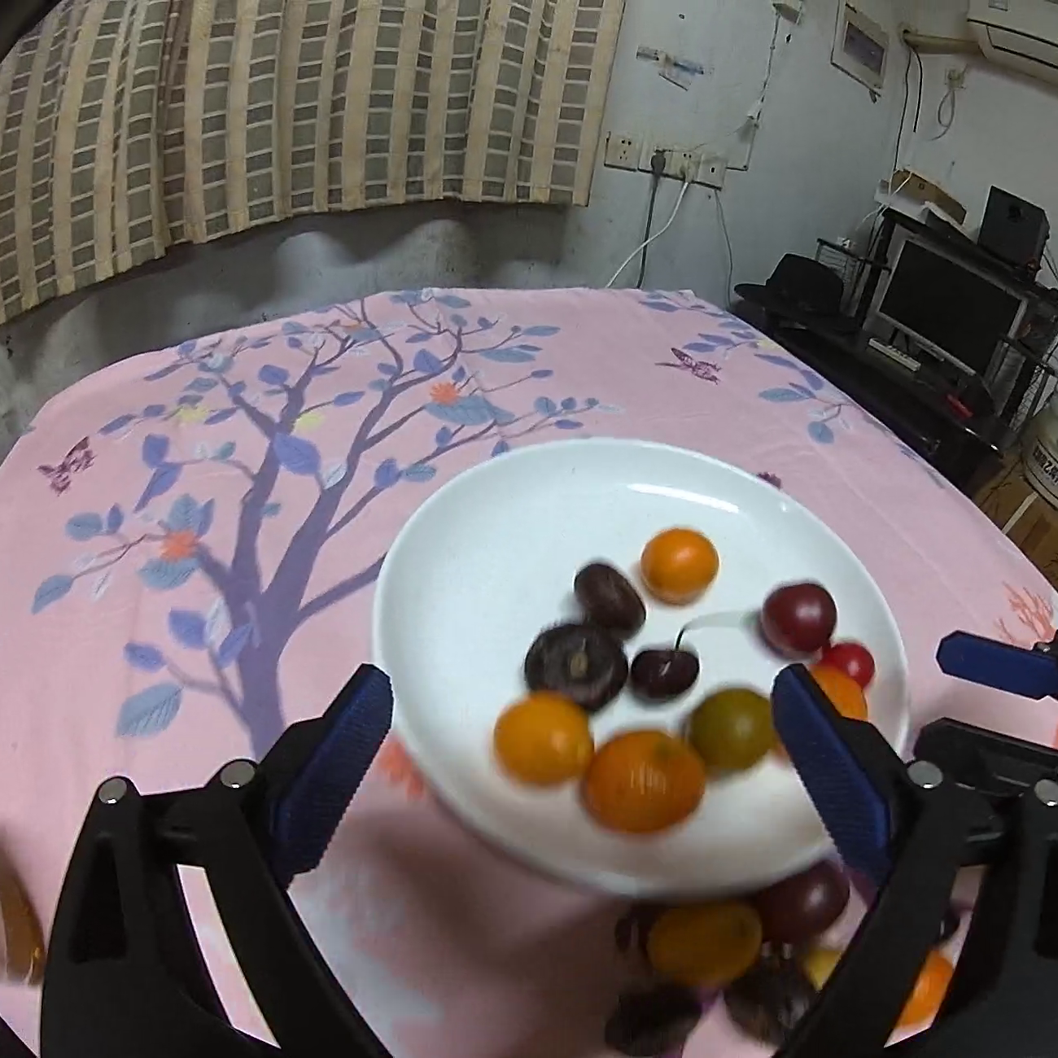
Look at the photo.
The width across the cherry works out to 0.029 m.
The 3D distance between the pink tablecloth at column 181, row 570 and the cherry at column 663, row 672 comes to 0.265 m.
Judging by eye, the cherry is 0.197 m from the camera.
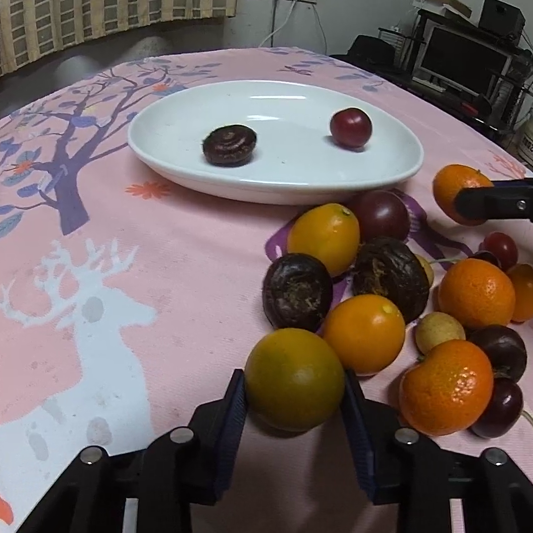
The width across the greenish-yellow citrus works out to 0.035 m.
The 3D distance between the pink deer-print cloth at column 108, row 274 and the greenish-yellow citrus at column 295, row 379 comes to 0.125 m.
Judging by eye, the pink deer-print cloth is 0.152 m from the camera.
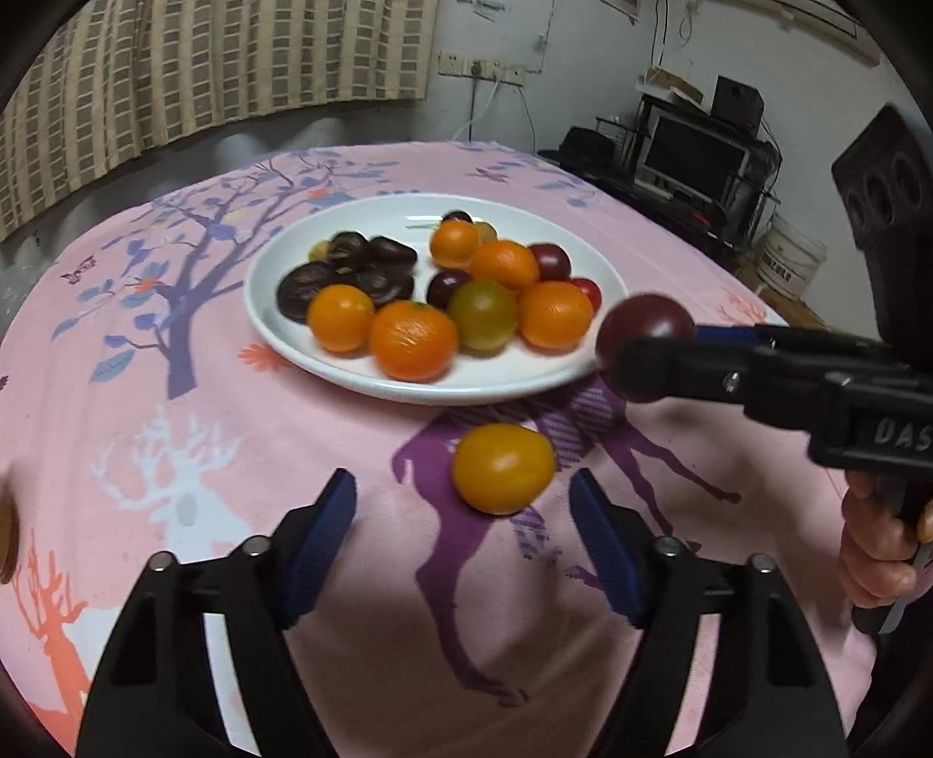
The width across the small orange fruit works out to 0.038 m.
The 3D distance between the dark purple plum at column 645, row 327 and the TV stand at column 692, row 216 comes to 1.080 m.
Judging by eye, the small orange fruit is 0.125 m from the camera.
